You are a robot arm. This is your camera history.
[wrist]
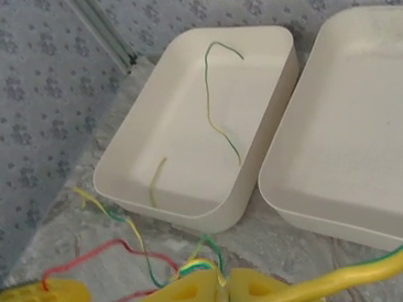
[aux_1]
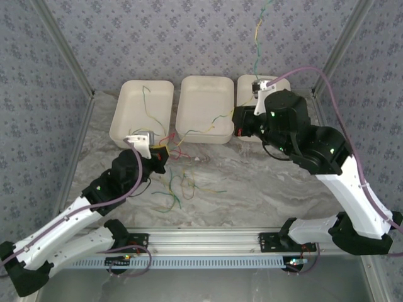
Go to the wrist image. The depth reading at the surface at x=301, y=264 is 0.554 m.
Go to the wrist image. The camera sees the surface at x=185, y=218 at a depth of 0.600 m.
